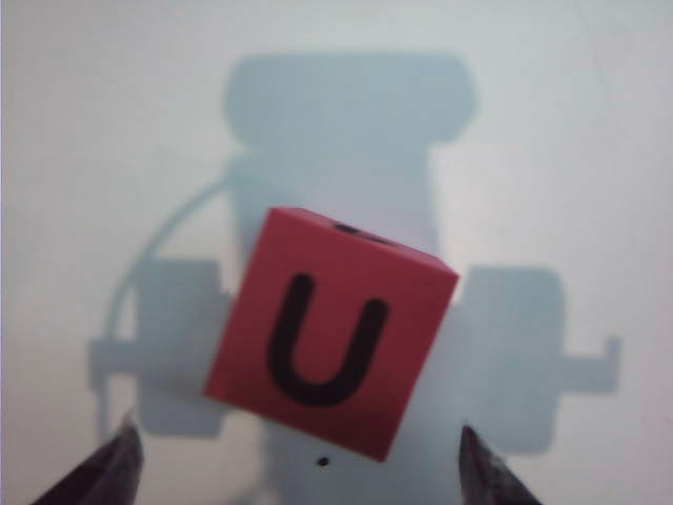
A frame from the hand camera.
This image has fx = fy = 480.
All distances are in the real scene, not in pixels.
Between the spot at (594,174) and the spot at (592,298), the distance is 1.6 inches.
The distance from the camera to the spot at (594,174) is 6.2 inches.
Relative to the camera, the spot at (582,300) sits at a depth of 6.4 inches.
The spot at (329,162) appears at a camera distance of 6.5 inches.
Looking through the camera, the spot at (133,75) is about 6.7 inches away.
